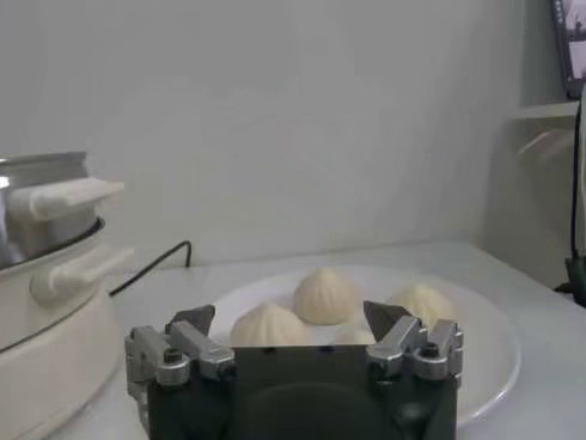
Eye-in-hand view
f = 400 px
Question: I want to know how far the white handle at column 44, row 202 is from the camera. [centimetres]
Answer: Roughly 28 centimetres from the viewpoint.

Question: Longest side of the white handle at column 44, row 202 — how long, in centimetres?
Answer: I'd put the white handle at column 44, row 202 at 8 centimetres.

